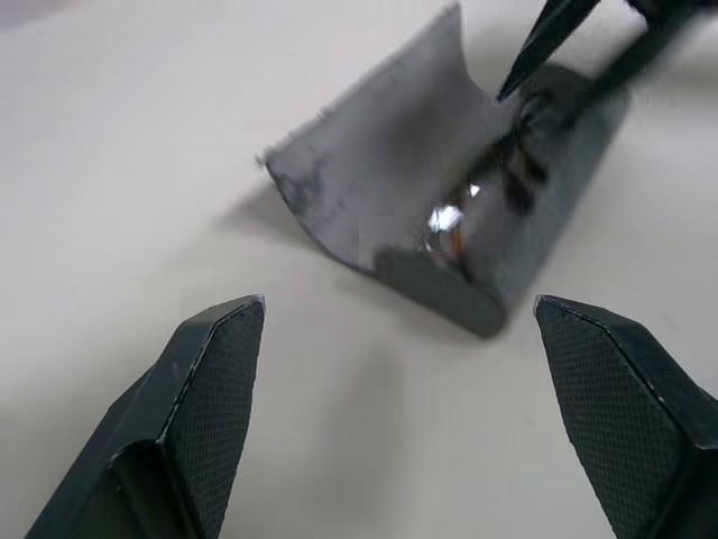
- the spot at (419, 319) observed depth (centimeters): 17.8
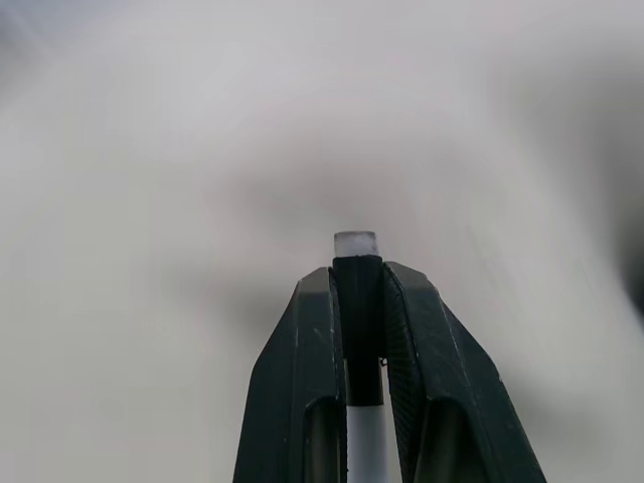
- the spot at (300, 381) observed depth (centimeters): 6.2
